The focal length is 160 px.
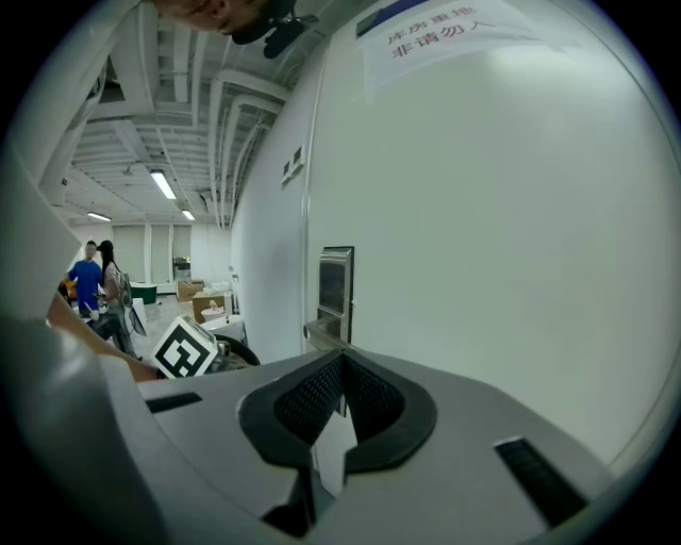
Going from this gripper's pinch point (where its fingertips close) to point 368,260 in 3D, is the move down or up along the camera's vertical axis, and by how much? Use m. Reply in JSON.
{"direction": "up", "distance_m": 0.072}

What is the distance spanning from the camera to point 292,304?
1.779ft

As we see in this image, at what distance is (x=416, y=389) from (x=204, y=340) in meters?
0.205

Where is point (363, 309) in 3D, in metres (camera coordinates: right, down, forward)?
(0.030, 0.049, 0.224)

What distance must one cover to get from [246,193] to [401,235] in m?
2.070

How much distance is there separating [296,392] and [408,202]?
0.197 metres

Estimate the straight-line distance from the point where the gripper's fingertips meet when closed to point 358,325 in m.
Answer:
0.131

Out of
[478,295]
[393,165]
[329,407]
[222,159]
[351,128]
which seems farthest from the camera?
[222,159]

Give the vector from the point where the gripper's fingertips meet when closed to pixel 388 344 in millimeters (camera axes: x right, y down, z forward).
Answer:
(67, 37, 88)

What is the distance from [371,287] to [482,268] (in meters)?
0.130

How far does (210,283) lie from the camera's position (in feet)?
12.921

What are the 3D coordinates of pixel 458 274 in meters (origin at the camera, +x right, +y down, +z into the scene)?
(0.111, -0.001, 0.134)

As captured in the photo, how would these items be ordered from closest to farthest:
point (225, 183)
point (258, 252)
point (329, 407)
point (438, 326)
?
point (329, 407)
point (438, 326)
point (258, 252)
point (225, 183)

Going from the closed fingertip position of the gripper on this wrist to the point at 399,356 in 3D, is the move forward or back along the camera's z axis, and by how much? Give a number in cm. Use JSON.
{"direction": "forward", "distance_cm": 7.6}

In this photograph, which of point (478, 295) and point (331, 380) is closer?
point (331, 380)

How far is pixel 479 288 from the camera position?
0.120 meters

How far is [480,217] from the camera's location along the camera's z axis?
0.115 metres

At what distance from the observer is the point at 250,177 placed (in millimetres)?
1410

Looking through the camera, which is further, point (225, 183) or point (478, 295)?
point (225, 183)

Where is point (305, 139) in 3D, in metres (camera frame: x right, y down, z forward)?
(-0.126, -0.467, 0.453)

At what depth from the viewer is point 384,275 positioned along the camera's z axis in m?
0.197

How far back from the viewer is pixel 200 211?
3024 millimetres

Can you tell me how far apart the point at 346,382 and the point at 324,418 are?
28 millimetres

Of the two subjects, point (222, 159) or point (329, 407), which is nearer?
point (329, 407)

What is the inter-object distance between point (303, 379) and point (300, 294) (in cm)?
41.3

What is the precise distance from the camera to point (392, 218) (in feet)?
0.604

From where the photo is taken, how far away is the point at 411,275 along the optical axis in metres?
0.171
